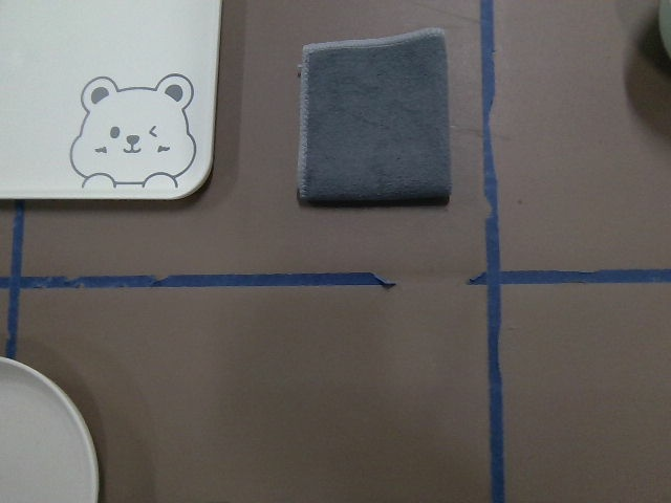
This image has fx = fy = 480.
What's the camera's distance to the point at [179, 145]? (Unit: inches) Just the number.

16.0

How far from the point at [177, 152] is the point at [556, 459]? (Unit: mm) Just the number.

377

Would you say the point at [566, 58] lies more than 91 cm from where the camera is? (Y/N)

N.

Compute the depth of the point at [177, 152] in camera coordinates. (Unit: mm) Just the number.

406

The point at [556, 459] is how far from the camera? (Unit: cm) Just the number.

34.7

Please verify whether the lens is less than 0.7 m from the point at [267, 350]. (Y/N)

Y.

